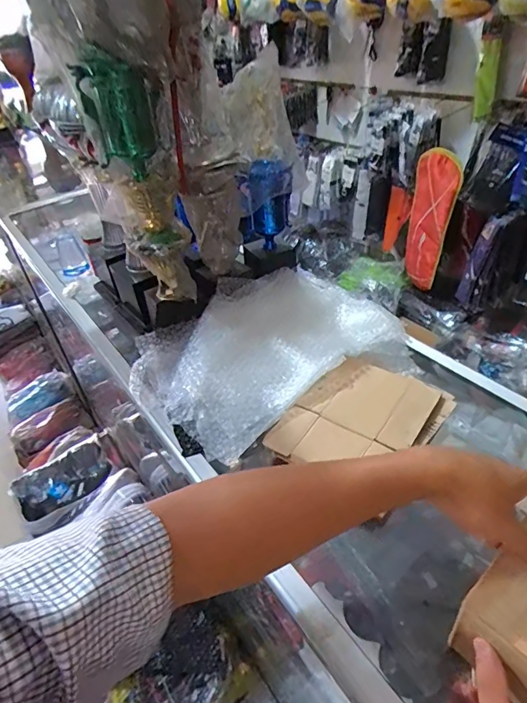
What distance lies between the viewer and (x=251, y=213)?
0.787m

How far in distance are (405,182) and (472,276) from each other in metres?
0.551

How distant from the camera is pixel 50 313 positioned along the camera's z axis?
2.265 metres

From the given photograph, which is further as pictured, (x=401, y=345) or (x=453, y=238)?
(x=453, y=238)

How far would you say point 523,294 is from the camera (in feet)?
6.244

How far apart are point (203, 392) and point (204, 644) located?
0.577 metres

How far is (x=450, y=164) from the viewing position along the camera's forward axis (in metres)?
1.785

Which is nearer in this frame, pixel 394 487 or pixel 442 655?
pixel 394 487

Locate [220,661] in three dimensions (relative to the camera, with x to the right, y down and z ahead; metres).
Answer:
(-0.085, 0.608, 0.869)

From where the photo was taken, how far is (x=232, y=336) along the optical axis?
0.724 meters

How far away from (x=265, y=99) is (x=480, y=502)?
64.6 cm

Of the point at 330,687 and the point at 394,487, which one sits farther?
the point at 330,687

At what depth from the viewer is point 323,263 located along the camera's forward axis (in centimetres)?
277.4

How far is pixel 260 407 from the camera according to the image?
2.029 ft

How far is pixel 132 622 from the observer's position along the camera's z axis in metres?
0.292

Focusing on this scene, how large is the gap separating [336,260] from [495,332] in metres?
1.077

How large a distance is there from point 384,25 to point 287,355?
2020mm

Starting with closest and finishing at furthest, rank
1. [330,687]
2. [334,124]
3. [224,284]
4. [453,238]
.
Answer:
[224,284]
[330,687]
[453,238]
[334,124]

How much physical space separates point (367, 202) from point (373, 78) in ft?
1.952

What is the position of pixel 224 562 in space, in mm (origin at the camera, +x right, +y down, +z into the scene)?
(-29, 159, 333)

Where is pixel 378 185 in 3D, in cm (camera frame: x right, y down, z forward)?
(58.5, -84.7, 225.3)

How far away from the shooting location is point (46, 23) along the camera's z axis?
0.578 metres

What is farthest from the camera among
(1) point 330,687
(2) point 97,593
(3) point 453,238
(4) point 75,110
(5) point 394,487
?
(3) point 453,238
